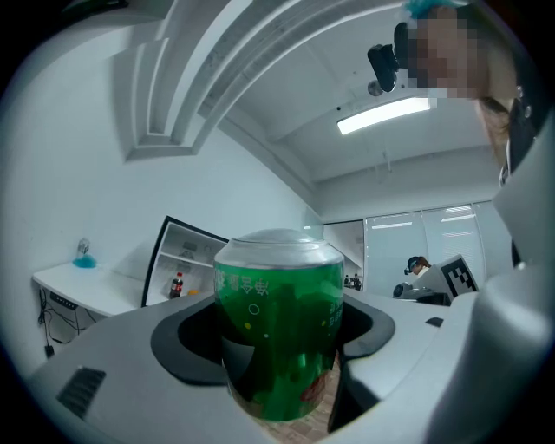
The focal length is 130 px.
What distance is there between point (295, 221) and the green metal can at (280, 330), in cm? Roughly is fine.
approx. 211 centimeters
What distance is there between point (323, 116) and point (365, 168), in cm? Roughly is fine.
approx. 127 centimeters
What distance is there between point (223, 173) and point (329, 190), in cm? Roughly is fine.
approx. 235 centimeters
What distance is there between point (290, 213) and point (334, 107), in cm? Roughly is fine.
approx. 164 centimeters
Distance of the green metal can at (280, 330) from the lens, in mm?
approx. 65 millimeters
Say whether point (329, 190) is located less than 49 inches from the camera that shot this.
no
